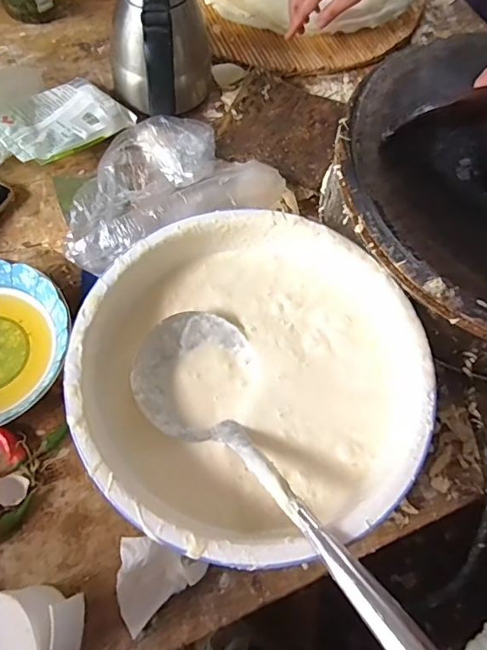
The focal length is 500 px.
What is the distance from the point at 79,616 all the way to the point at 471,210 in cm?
46.4

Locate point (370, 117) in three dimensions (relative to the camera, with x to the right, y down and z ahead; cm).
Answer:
(12.5, -20.4, 47.6)

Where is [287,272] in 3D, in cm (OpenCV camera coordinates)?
(4.4, -5.4, 50.4)

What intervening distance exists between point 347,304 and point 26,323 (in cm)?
32.1

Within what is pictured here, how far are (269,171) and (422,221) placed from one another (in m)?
0.212

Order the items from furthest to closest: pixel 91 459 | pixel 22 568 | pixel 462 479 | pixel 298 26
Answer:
pixel 298 26, pixel 462 479, pixel 22 568, pixel 91 459

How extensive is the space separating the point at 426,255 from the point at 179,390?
9.58 inches

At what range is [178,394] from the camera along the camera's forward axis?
0.458m

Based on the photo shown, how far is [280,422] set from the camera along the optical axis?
17.59 inches

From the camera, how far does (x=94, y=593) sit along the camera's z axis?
17.14 inches

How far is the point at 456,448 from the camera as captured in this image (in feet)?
1.662

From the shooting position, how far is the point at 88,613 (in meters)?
0.429

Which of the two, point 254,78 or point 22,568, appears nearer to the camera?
point 22,568

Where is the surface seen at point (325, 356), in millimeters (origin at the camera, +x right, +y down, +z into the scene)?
(75, 27, 473)

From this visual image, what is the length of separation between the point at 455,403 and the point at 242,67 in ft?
1.675

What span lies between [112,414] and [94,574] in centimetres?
13.2

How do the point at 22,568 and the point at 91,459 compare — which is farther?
the point at 22,568

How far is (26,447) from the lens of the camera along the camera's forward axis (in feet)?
1.526

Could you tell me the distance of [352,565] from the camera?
0.350 metres

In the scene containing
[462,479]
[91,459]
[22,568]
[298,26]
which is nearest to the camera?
[91,459]

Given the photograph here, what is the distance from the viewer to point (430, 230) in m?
0.428

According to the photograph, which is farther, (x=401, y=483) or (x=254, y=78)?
(x=254, y=78)

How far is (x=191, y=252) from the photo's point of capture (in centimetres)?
48.1
